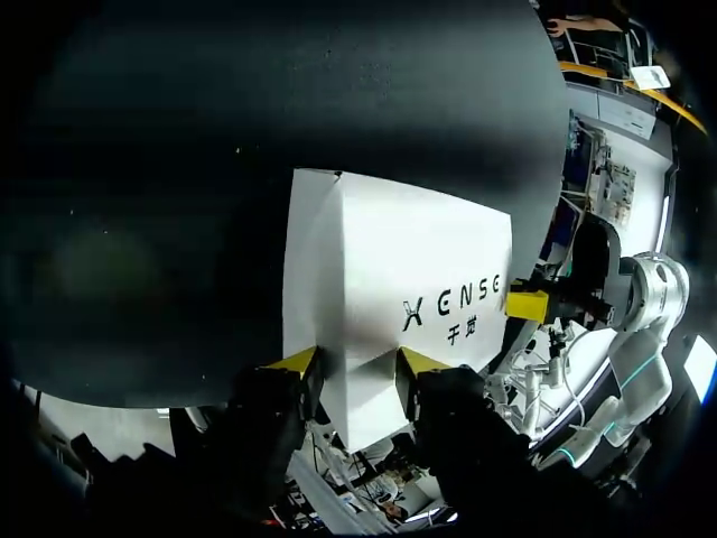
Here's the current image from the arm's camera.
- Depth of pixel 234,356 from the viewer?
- 13.7 centimeters
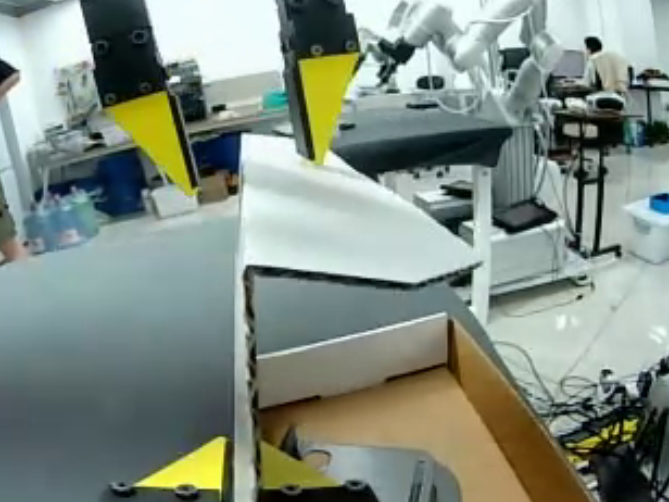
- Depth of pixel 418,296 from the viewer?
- 40.2 centimeters
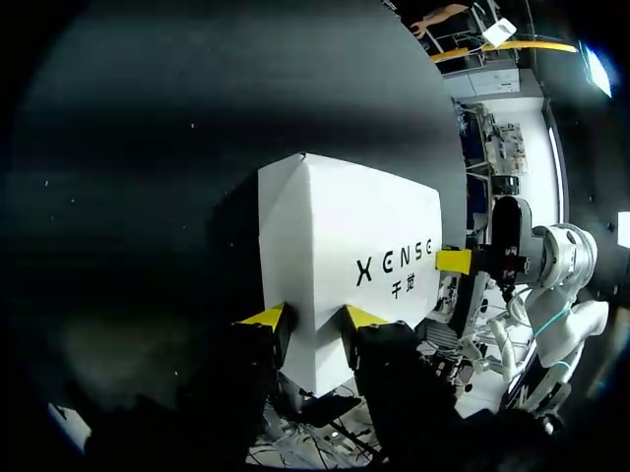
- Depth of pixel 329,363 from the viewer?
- 10.2 centimeters
